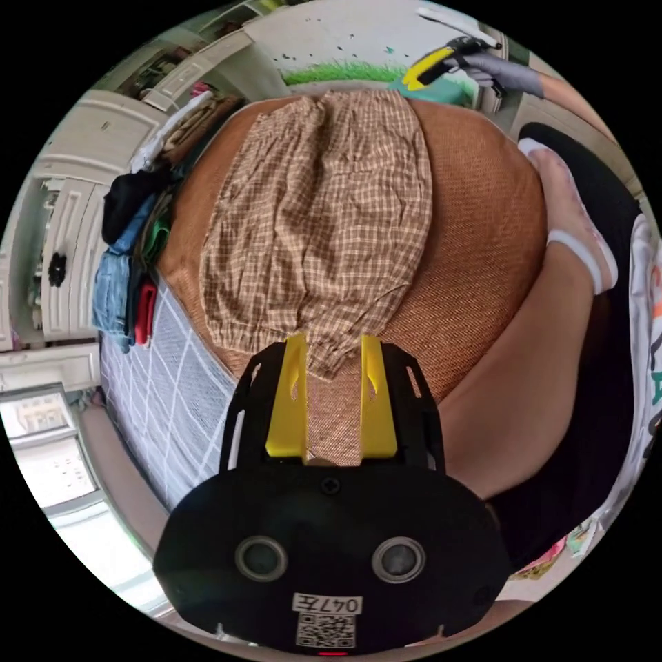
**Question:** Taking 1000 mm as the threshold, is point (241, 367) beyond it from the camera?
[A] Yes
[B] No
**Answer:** B

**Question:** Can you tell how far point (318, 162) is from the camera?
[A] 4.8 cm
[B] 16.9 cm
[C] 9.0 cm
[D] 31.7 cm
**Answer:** D

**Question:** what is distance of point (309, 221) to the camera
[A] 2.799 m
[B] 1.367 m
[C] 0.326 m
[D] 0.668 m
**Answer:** C

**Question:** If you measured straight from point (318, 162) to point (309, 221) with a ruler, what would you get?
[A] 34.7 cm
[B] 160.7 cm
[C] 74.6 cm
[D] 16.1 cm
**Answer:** D

